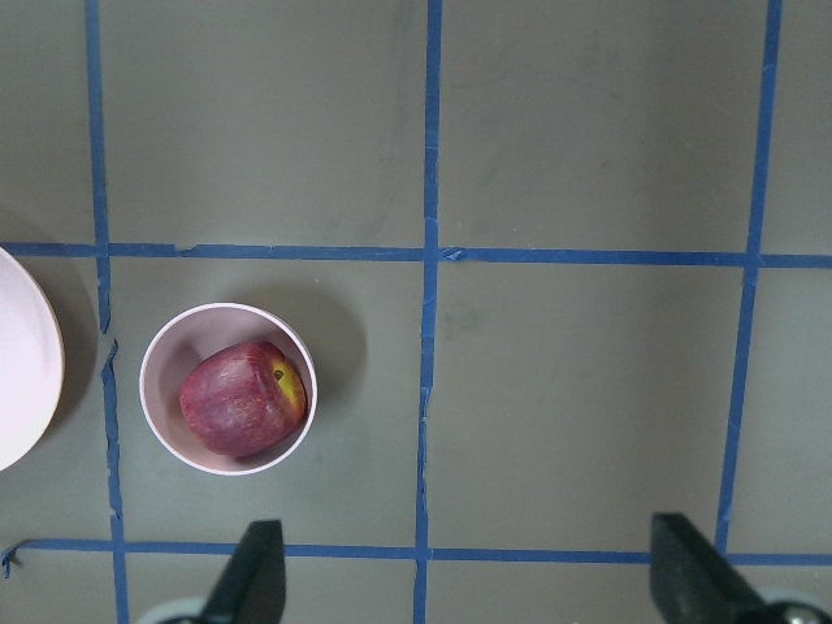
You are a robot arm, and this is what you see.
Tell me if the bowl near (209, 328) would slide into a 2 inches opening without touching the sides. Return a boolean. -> False
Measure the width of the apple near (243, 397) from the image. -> Around 3.0 inches.
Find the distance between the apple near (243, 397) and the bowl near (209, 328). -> Around 3.2 inches.
